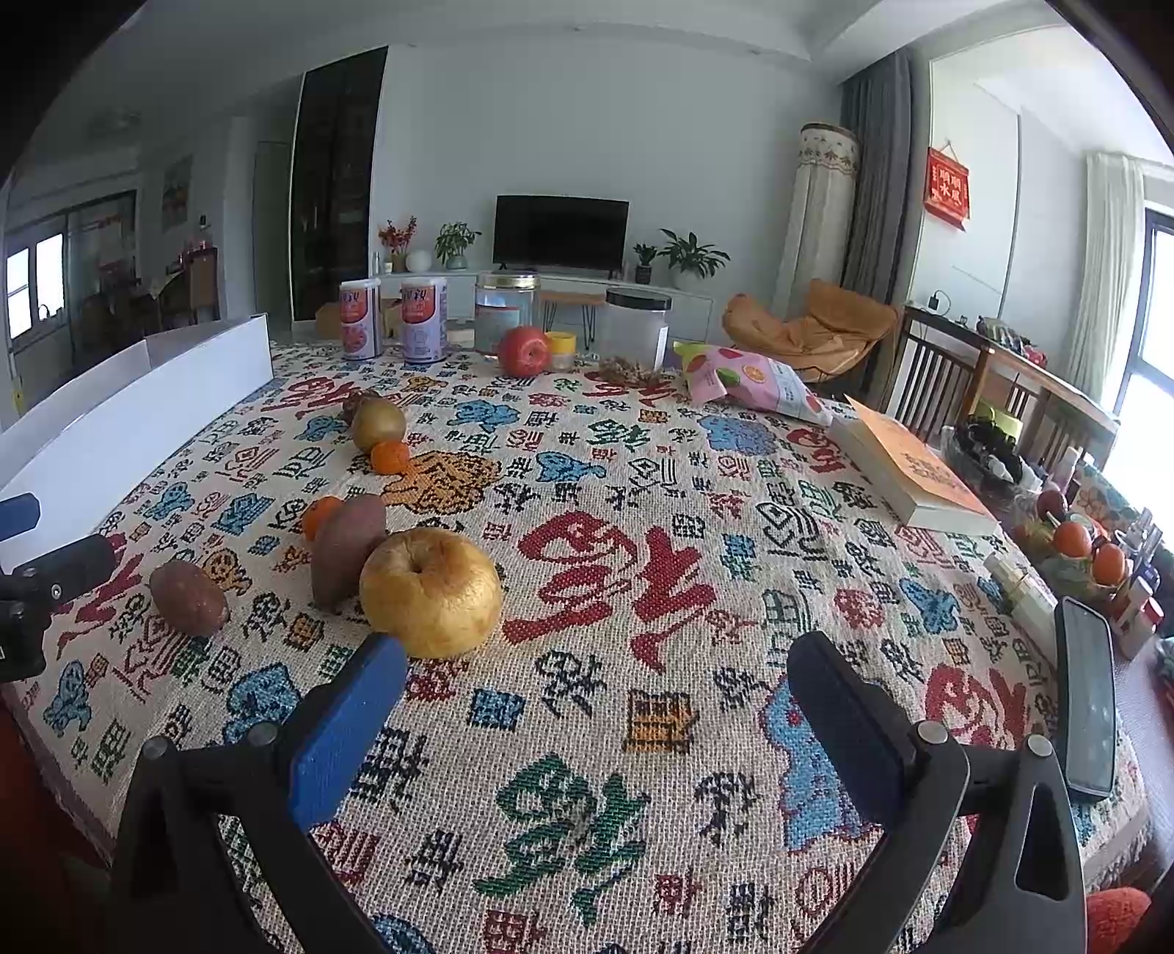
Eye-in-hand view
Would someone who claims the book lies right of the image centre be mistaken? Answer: no
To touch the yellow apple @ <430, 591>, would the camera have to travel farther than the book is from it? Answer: no
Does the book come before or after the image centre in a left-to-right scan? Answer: after
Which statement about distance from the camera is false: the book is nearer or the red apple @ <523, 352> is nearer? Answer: the red apple is nearer
